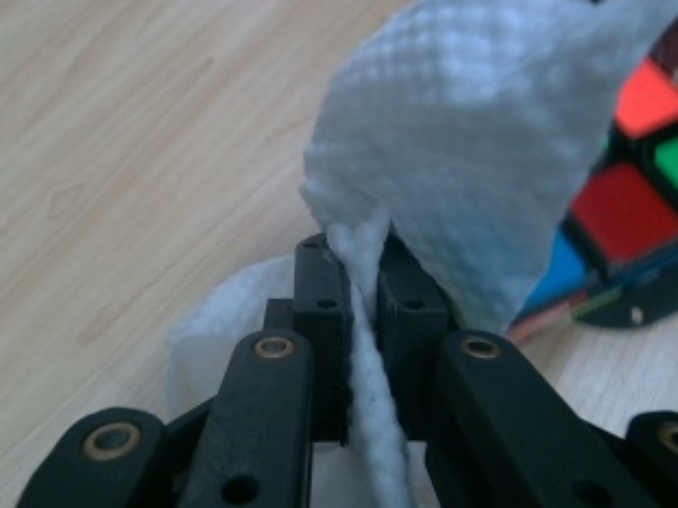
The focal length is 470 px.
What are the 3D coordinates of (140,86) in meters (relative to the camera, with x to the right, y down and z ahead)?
(-0.101, -0.085, 0.232)

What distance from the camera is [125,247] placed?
0.639 feet

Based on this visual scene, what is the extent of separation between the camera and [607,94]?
73mm

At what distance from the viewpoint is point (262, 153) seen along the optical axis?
0.214 meters

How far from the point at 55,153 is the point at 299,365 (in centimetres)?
20.7

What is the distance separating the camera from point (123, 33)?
0.814 ft

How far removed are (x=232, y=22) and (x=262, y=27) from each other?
0.017 m

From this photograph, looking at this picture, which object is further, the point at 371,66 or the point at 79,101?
the point at 79,101

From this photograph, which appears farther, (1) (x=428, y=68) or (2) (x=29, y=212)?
(2) (x=29, y=212)

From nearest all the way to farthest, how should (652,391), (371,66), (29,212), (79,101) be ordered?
(371,66) → (652,391) → (29,212) → (79,101)

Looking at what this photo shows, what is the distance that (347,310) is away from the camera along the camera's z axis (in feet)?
0.282

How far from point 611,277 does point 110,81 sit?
0.239m

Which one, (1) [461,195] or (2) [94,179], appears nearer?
(1) [461,195]

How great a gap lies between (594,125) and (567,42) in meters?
0.013

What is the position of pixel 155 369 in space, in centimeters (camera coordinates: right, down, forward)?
(-6.9, 4.4, 17.4)

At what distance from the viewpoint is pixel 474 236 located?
97 millimetres

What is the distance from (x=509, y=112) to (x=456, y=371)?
4.5cm

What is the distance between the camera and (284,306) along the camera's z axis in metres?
0.093

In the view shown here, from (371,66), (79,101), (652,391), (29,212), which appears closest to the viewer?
(371,66)

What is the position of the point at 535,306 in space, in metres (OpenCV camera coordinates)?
(0.038, 0.010, 0.095)

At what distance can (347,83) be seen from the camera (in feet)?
0.291

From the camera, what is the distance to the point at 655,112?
91 millimetres

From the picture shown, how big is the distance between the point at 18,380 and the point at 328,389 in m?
0.153
